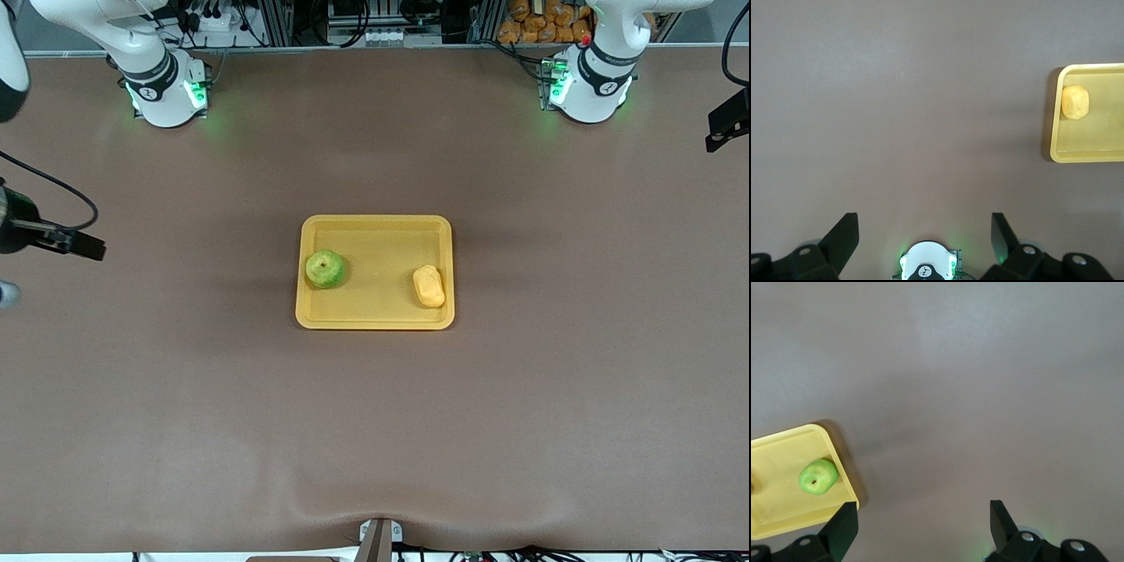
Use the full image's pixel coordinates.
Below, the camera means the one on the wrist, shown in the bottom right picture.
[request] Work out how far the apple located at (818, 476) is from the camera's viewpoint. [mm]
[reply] The depth is 513 mm.
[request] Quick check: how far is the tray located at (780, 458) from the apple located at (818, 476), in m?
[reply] roughly 0.139 m
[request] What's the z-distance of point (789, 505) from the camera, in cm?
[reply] I'd estimate 60.8 cm.
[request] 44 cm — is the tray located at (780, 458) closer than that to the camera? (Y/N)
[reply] N
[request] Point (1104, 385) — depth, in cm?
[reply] I'd say 54.7 cm.
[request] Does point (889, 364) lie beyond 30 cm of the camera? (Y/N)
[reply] Y
